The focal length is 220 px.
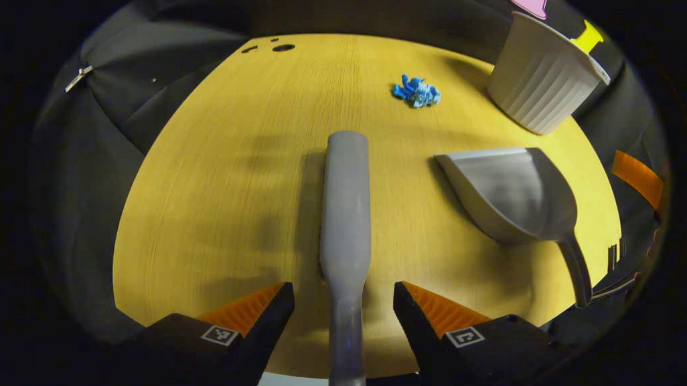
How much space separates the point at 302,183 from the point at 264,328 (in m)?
0.157

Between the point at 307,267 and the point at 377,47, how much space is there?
1.726 feet

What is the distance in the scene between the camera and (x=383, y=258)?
0.182 m

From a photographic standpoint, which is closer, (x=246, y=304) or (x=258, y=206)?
(x=246, y=304)

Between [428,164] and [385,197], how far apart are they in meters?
0.076

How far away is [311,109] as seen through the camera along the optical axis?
0.267 m

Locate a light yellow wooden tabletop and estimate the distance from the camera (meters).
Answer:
[232, 166], 0.218 meters

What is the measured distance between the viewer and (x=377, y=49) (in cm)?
38.7

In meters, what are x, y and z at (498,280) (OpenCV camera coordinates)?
(0.167, 0.109, 0.168)

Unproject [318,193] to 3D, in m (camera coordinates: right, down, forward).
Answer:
(-0.025, 0.001, 0.208)

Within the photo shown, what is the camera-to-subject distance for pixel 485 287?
0.166 metres

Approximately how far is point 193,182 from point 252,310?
186mm

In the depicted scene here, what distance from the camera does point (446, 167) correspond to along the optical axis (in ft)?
0.708

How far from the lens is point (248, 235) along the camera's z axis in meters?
0.182

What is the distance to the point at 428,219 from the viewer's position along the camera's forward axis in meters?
0.202

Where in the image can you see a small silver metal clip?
(78, 77)

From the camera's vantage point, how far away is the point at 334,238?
0.134m

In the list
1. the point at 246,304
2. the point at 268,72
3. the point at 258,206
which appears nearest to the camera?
the point at 246,304
